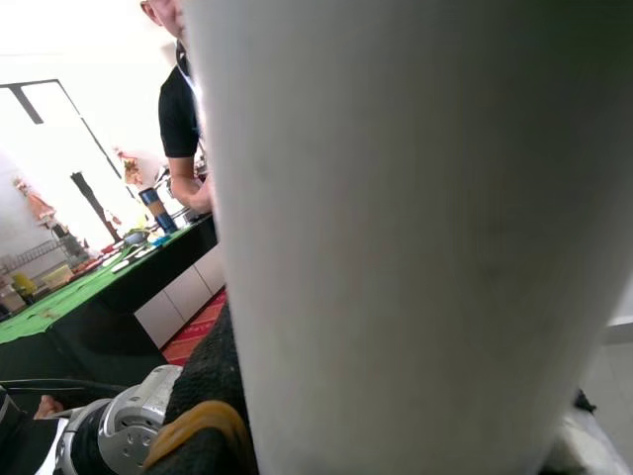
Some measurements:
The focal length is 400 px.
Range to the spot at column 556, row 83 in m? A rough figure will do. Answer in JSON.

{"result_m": 0.03}

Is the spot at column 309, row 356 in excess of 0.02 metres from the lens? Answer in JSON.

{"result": true}

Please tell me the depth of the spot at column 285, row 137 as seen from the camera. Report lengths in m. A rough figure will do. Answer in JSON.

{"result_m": 0.04}

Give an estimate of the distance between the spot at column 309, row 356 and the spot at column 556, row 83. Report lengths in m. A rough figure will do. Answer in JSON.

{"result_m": 0.04}

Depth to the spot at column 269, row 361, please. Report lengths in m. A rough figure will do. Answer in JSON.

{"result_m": 0.06}

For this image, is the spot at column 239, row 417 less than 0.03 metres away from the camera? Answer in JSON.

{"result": false}

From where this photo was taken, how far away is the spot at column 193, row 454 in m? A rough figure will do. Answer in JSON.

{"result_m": 0.06}

